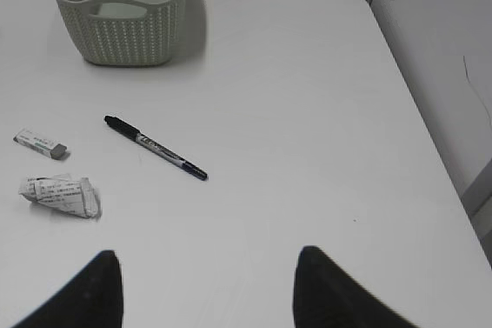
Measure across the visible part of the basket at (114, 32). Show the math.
Physical size: about 12.9 cm
Opposite edges: (69, 33), (179, 33)
Size in pixels = 179 - 69 = 110 px
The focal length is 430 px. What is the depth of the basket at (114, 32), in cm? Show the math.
Depth = focal length * physical size / size in pixels = 430 * 12.9 / 110 = 50.4 cm
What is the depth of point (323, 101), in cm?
51.9
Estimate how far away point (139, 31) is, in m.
0.489
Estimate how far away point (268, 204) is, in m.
0.422
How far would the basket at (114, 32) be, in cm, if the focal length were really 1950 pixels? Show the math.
Depth = focal length * physical size / size in pixels = 1950 * 12.9 / 110 = 228.7 cm
